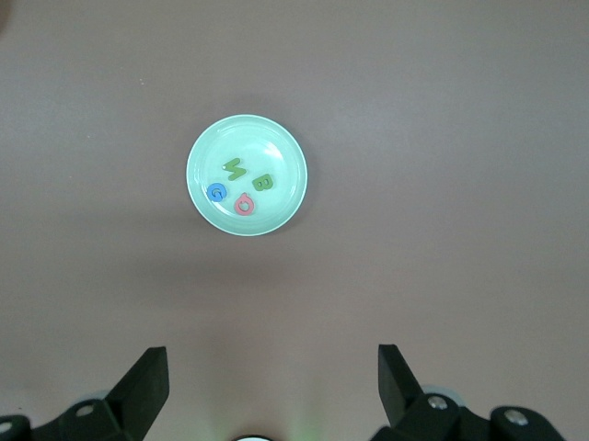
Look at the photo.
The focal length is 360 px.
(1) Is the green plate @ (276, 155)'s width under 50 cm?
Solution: Yep
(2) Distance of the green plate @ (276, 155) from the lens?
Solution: 60.0 cm
